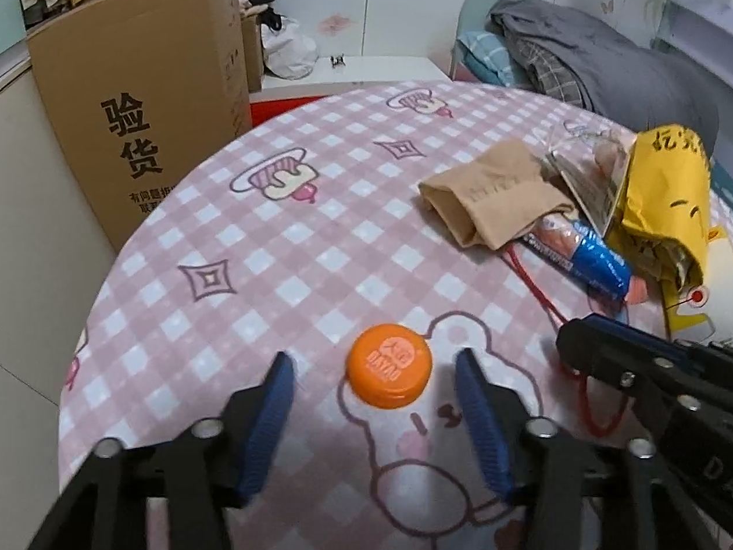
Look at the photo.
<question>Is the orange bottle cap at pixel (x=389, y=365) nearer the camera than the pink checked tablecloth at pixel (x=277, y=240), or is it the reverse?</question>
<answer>orange bottle cap</answer>
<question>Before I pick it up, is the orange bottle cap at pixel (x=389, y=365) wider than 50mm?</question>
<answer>No.</answer>
